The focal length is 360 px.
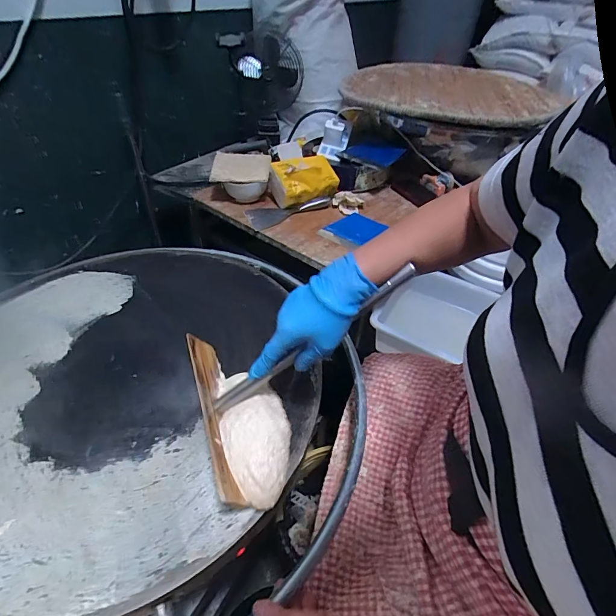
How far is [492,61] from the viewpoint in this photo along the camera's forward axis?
1595 mm

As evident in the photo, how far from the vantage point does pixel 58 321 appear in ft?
1.95

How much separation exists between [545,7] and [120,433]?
211.1cm

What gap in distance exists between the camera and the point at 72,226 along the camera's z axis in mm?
1029

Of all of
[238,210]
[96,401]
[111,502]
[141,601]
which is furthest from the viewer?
[238,210]

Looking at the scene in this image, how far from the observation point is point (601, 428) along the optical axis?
20.1cm

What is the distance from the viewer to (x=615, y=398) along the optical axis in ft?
0.64

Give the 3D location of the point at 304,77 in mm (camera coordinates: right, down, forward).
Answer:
(-12, -704, 1108)

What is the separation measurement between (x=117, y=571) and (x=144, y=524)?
0.04 meters

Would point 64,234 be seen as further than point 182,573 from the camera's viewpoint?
Yes

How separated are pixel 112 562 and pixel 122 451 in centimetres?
11.6

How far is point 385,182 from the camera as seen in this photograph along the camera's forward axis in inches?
40.15

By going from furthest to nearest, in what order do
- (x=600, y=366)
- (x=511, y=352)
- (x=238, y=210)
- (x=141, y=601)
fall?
(x=238, y=210), (x=141, y=601), (x=511, y=352), (x=600, y=366)

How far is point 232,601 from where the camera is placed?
0.76m

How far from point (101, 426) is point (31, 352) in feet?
0.62

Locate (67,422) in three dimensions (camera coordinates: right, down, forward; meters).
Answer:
(-0.308, 0.147, 0.465)

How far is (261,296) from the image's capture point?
2.151 ft

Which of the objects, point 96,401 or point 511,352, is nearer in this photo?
point 511,352

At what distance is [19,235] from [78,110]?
377 millimetres

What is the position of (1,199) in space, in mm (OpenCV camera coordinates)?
(-729, -259, 864)

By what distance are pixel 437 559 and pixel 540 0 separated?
2.05m

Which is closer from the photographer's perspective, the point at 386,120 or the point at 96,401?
the point at 96,401

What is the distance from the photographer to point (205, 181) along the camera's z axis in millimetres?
1050
